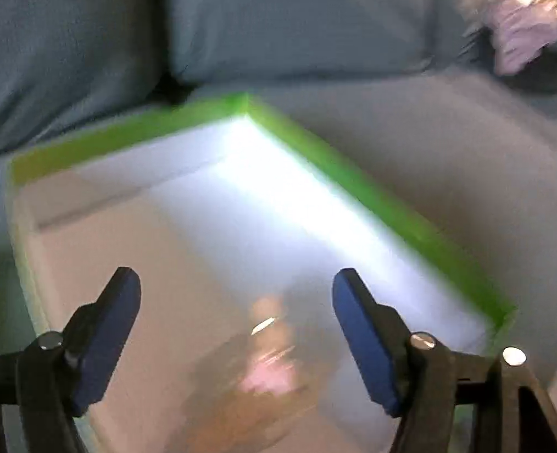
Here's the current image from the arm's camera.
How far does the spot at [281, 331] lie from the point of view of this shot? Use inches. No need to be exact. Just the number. 8
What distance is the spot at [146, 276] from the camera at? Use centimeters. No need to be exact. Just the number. 21
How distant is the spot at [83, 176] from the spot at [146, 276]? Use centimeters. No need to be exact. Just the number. 9
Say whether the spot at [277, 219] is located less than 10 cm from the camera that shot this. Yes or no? No
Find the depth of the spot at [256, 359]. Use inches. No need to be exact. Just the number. 7
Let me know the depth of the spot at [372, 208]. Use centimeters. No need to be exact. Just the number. 21
